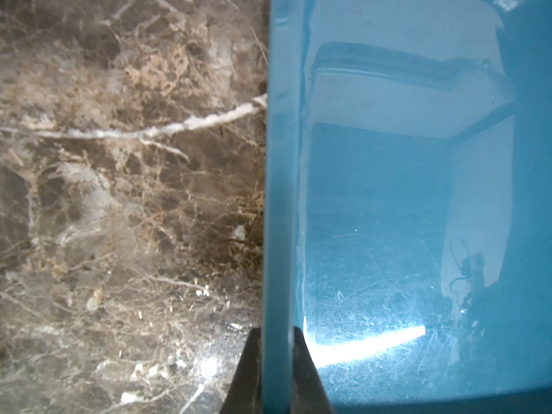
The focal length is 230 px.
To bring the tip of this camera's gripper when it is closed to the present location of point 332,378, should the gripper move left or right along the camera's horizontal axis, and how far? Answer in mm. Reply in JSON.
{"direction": "right", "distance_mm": 35}

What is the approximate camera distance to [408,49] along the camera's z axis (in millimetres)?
128

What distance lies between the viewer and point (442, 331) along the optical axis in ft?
0.47

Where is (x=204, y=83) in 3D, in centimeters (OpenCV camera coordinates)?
(-3.8, -6.1, 12.1)

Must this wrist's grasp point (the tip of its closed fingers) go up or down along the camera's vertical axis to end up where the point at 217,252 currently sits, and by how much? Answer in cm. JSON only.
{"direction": "up", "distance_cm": 2.7}

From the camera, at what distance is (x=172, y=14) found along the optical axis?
0.12m

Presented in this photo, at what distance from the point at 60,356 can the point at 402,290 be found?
0.19 meters

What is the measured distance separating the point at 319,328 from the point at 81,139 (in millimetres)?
160

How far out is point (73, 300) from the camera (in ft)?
0.40

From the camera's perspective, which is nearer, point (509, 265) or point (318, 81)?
point (318, 81)

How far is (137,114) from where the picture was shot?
119 millimetres

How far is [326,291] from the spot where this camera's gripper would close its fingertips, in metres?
0.05

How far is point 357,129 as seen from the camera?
128mm

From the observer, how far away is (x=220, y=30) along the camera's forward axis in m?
0.12

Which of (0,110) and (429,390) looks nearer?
(0,110)

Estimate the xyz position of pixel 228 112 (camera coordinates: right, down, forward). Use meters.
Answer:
(-0.025, -0.047, 0.123)

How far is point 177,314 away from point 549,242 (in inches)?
9.05

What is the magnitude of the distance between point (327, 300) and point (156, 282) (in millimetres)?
96

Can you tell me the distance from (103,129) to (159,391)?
13.7 centimetres

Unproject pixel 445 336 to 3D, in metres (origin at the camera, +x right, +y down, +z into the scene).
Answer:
(0.106, 0.075, 0.145)

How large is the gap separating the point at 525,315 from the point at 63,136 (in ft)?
0.94

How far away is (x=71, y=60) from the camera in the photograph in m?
0.11

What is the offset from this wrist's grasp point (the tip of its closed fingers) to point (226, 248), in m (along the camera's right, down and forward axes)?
(-0.027, -0.029, 0.033)

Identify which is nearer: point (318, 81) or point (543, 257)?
point (318, 81)

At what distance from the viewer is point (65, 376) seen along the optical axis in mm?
124
